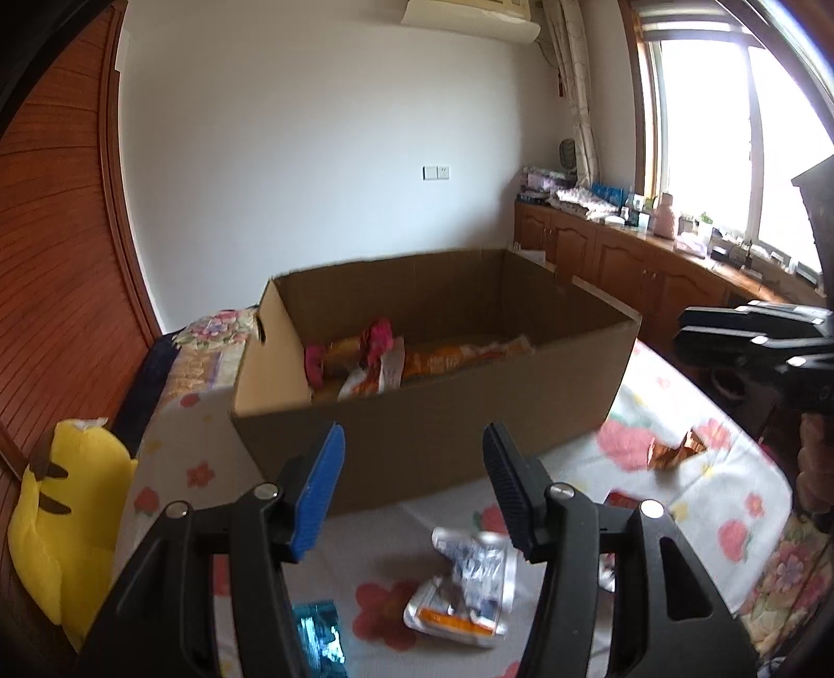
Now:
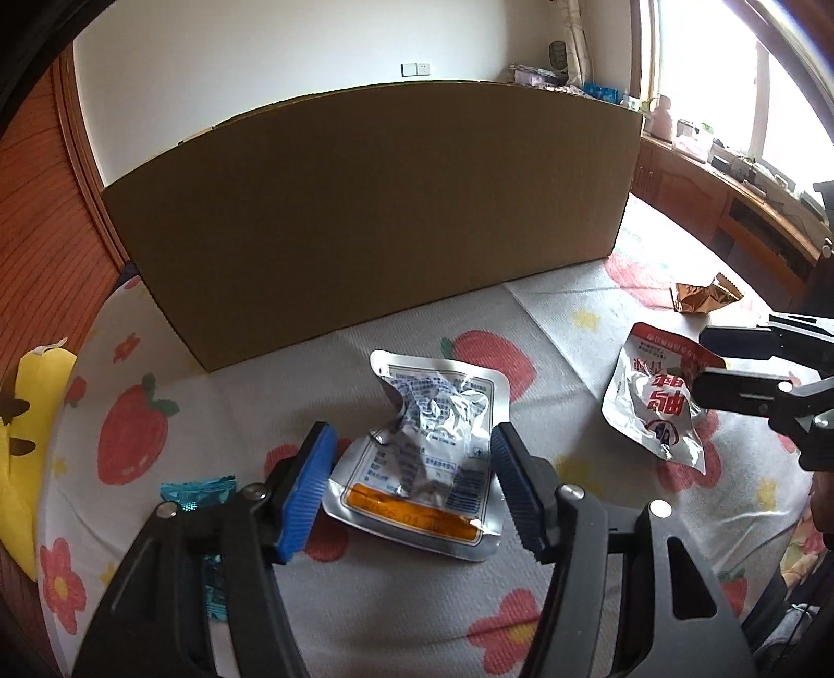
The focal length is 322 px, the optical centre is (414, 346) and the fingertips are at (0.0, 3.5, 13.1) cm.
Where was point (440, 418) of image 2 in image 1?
[473, 571]
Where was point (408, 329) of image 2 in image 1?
[451, 504]
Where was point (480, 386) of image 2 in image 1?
[498, 546]
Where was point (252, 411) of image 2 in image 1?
[339, 557]
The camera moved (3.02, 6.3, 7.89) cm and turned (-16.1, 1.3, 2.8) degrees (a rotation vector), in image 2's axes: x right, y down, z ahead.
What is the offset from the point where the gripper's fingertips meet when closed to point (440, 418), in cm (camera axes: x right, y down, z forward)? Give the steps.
Match in image 1: (473, 571)
Lens distortion: too large to triangulate
Depth ≈ 12.1 cm
Right of the camera = (x - centre x) × depth / focal length = (440 - 414) × 12.1 / 322 = 1.0 cm
Down from the camera = (y - centre y) × depth / focal length = (418 - 346) × 12.1 / 322 = 2.7 cm
From the fingertips = (right, down, depth) - fingertips = (1.0, 2.7, 12.1) - (0.0, 3.5, 13.1) = (1.0, -0.8, -1.0) cm
Would the fingertips close on that exact spot? yes
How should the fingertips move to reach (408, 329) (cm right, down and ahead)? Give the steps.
Match in image 1: (451, 504)
Lens distortion: too large to triangulate
Depth ≈ 17.6 cm
Right of the camera = (x - centre x) × depth / focal length = (408 - 414) × 17.6 / 322 = -0.3 cm
Down from the camera = (y - centre y) × depth / focal length = (329 - 346) × 17.6 / 322 = -0.9 cm
From the fingertips = (right, down, depth) - fingertips = (-0.3, -0.9, 17.6) - (0.0, 3.5, 13.1) = (-0.3, -4.4, 4.5) cm
Would the fingertips close on that exact spot? no
